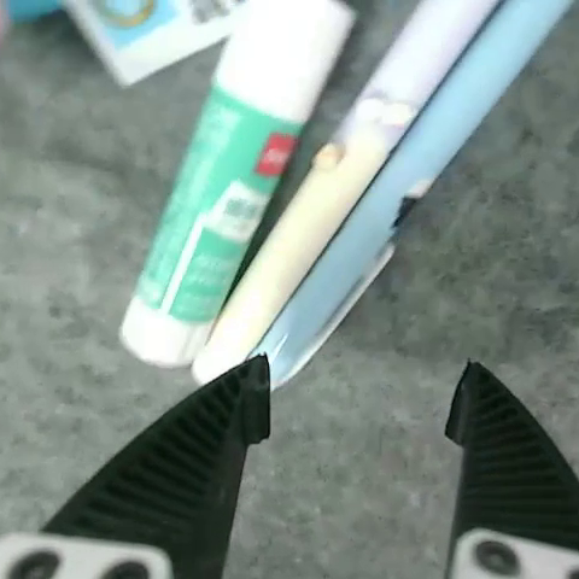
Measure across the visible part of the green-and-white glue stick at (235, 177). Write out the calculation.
Actual size ≈ 2.0 cm
Edge pixels: (185, 154), (271, 194)
Size in pixels = √((271 - 185)² + (194 - 154)²) = 95 px
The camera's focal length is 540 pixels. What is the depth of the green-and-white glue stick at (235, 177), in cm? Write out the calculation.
Distance from the camera = focal length · actual size / size in pixels = 540 · 2.0 / 95 = 11.4 cm
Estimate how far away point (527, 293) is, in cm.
14.0
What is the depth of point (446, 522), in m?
0.17
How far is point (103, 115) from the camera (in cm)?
12.7
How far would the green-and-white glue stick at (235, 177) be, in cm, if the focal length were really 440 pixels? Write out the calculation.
Distance from the camera = focal length · actual size / size in pixels = 440 · 2.0 / 95 = 9.3 cm
